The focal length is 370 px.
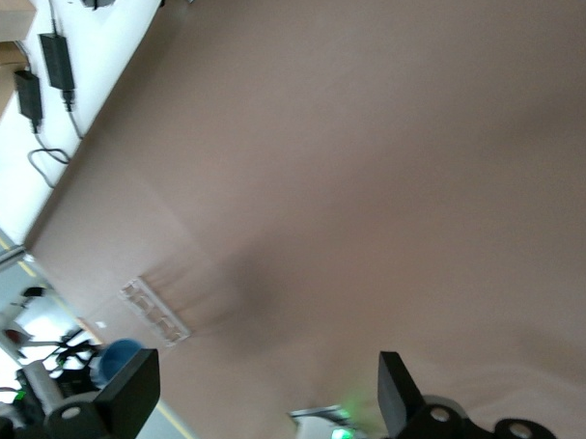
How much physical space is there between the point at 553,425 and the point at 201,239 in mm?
841

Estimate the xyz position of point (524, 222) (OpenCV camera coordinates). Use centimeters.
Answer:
(35.7, 0.5, 56.7)

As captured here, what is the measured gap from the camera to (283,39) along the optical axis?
595 mm

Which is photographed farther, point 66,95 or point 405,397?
point 66,95

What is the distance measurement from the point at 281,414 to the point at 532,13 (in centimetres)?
113.8

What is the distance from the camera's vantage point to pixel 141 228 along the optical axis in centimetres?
98.7

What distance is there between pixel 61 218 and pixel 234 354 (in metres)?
0.667

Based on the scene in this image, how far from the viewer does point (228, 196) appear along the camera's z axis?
2.630 feet

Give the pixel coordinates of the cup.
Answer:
[122, 358]

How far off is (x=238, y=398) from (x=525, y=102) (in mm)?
1129

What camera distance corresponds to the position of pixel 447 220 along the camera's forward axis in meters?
0.619

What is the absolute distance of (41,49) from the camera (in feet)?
2.748

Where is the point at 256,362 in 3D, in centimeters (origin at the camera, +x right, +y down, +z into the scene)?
(-10.4, 40.7, 105.7)

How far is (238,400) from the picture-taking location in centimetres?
120.4

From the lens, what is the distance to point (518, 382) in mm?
707

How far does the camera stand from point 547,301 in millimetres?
608

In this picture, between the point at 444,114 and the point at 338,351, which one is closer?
the point at 444,114

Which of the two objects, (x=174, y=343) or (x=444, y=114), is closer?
(x=444, y=114)
